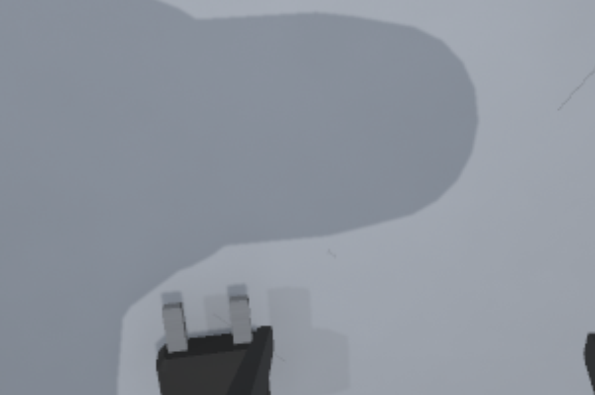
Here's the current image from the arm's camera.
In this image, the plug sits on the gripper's left.
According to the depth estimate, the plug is 21 centimetres from the camera.
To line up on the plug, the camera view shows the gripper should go down.
